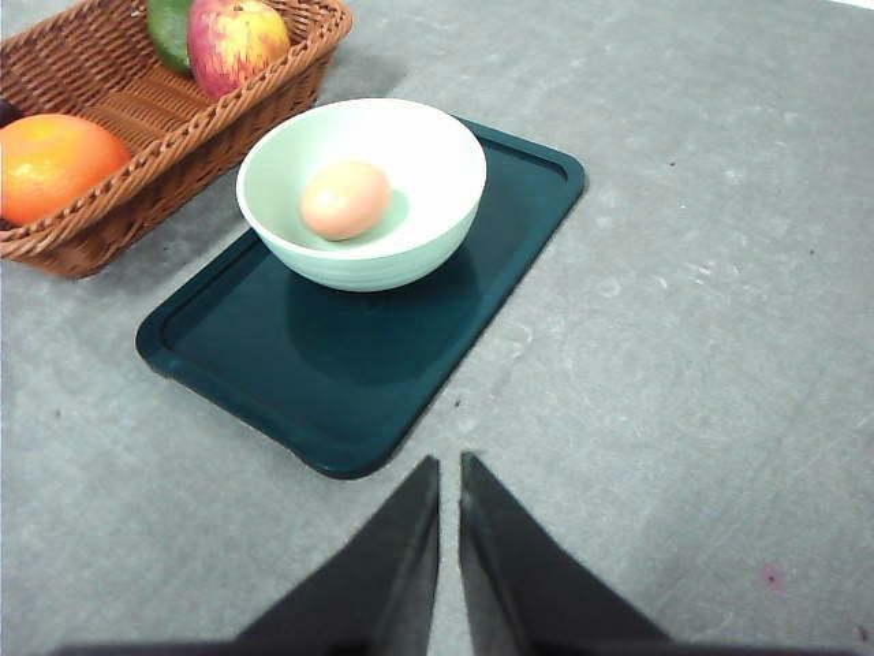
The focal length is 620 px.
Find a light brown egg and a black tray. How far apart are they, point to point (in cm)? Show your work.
Light brown egg: at (344, 200), depth ≈ 35.5 cm
Black tray: at (328, 371), depth ≈ 32.8 cm
Gap in the image plane ≈ 9.6 cm
Depth gap = 35.5 - 32.8 = 2.7 cm
Total distance = √(gap in the image plane² + depth gap²) = √(9.6² + 2.7²) = 10.0 cm
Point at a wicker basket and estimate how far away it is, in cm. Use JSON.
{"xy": [137, 129], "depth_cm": 45.9}
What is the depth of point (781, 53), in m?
0.515
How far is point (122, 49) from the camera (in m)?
0.477
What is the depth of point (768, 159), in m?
0.432
